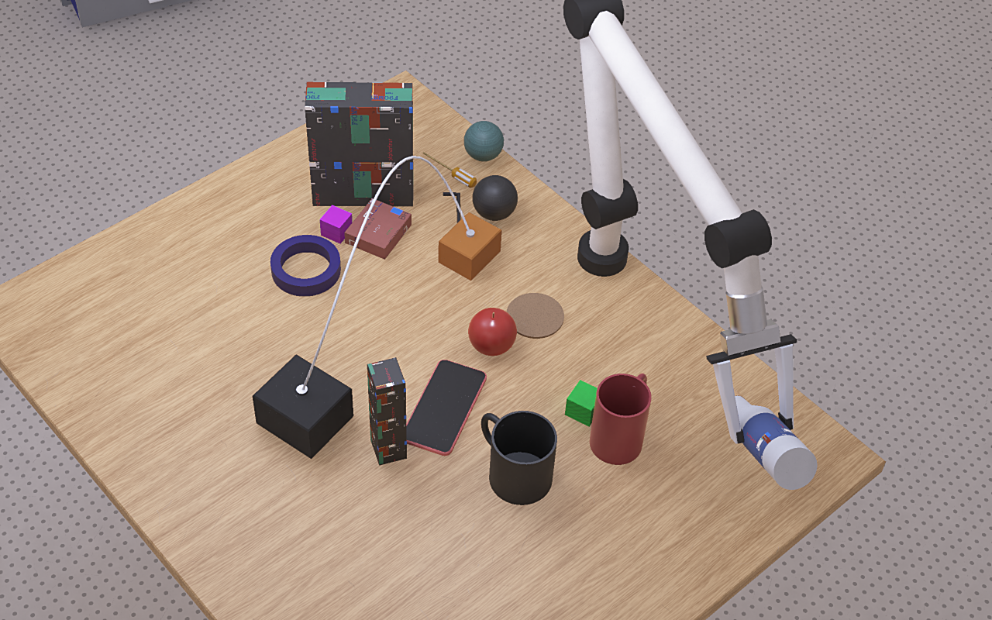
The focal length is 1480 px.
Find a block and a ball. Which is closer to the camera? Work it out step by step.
Block: pixel (581, 403), depth: about 209.5 cm
Ball: pixel (483, 141), depth: about 241.3 cm
Comparison: 209.5 < 241.3
Closer to the camera: block
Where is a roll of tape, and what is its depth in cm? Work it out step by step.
Location: (305, 284)
Endpoints: (270, 265), (340, 265)
Span in the image = 340 - 270 = 70 px
Physical span: about 10.6 cm
Depth = focal length * physical span / span in the image = 1480 * 10.6 / 70 = 224.1 cm
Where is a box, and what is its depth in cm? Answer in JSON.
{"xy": [359, 142], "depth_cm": 227.9}
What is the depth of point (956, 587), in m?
2.833
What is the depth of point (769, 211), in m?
3.465
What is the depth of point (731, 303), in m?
1.940
